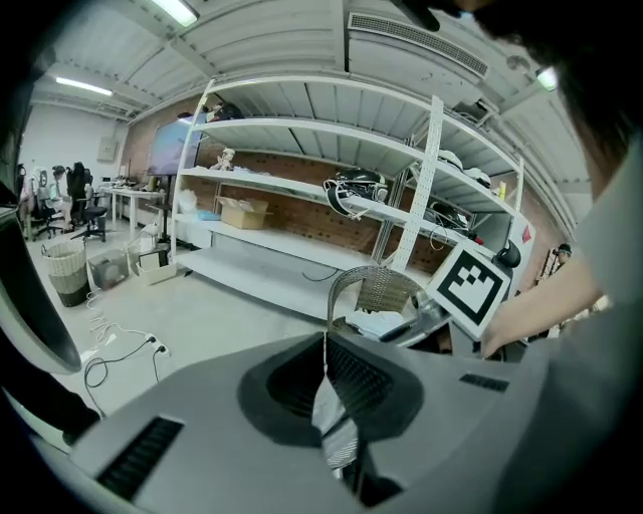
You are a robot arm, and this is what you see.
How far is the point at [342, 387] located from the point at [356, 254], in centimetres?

I get 136.0cm.

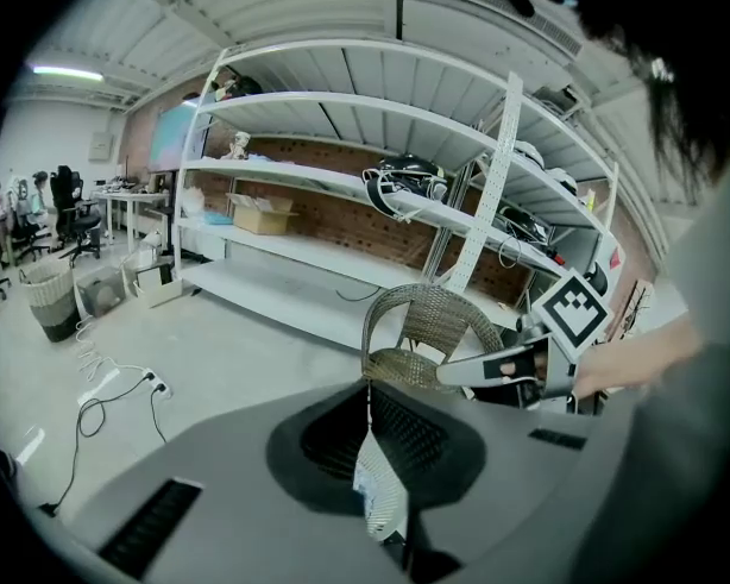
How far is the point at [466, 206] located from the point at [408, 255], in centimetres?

I get 63.4cm.

